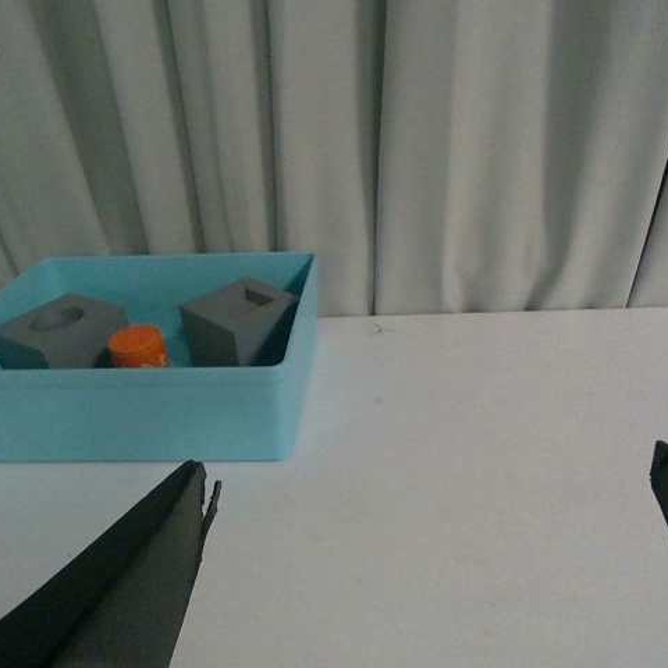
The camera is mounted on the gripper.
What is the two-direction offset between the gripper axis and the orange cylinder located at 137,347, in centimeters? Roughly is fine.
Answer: left: 21 centimeters and down: 18 centimeters
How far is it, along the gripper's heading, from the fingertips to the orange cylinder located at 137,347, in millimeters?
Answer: 347 millimeters
